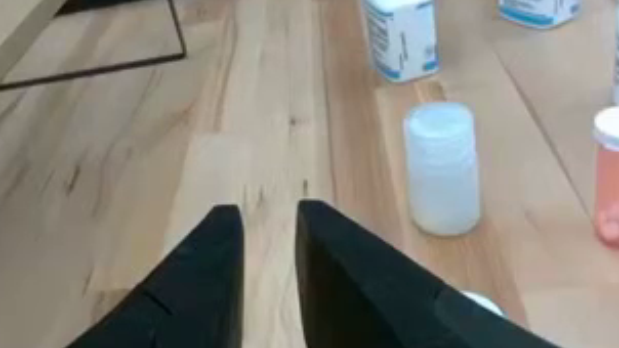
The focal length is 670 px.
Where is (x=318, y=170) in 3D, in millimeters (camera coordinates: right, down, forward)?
(4, -2, 412)

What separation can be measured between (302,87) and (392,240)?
18.5cm

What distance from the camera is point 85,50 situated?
2.116ft

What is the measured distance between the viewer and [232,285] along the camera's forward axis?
0.079 metres

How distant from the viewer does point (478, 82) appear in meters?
0.467

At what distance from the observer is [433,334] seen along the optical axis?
6.7 cm

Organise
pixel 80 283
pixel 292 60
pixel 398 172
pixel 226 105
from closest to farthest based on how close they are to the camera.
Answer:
pixel 80 283 → pixel 398 172 → pixel 226 105 → pixel 292 60

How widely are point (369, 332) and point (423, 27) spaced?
1.346 feet

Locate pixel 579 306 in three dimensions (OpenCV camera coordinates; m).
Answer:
(0.111, 0.055, 0.305)

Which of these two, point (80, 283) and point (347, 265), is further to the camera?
point (80, 283)

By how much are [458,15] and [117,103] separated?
28.8 centimetres

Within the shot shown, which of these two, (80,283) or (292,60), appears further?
(292,60)

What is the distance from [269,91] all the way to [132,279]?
20.6cm

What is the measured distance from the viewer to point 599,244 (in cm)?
33.3

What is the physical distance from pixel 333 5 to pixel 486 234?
1.125 ft

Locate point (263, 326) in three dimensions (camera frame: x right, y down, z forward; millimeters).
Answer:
(-23, 71, 317)

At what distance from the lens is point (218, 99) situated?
50.9 cm

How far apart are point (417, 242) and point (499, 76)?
0.173 metres

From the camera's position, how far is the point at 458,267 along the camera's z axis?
33.1 centimetres

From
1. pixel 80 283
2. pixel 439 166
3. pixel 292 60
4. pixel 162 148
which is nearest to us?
pixel 439 166

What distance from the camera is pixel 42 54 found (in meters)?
0.656

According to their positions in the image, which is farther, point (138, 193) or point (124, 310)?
point (138, 193)

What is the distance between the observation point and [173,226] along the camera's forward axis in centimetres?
38.8
